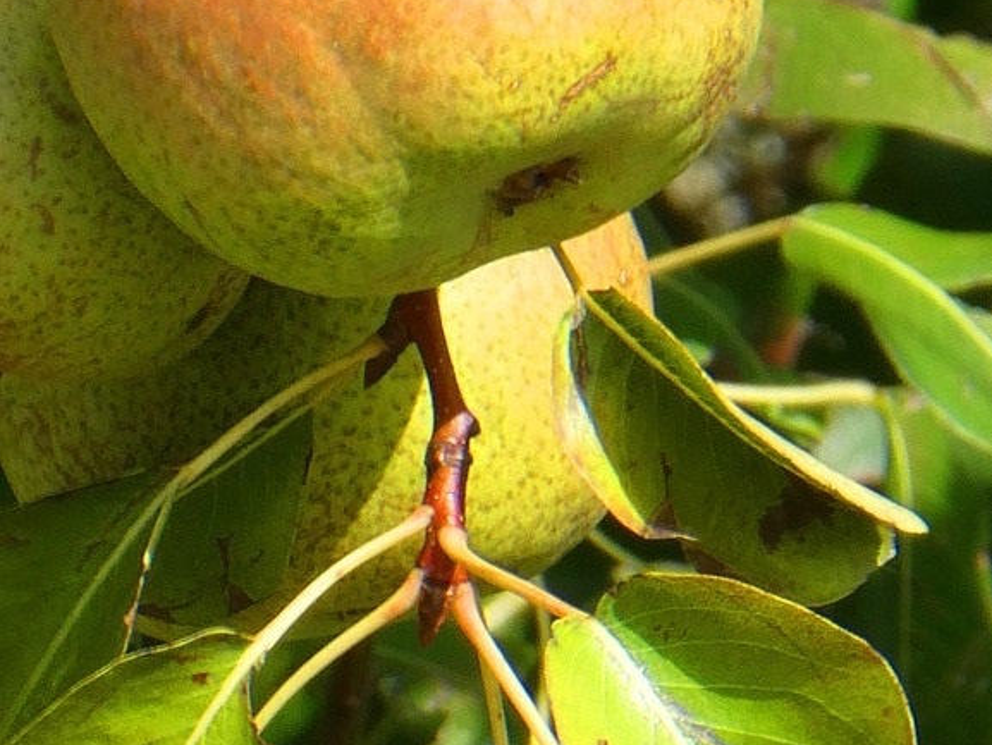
If I'm looking through this camera, how far away is the yellow-green pear at (348, 420)?
Answer:
0.46m
Guess how far the spot at (392, 31) is from the lens.
Answer:
0.39m
How far is the spot at (189, 74) from where the picture was taken?
Answer:
0.40m
Camera-to-spot at (640, 432) range?
Answer:
0.44m
If I'm looking through this camera, how far away is the spot at (244, 460)?
Answer:
0.45m
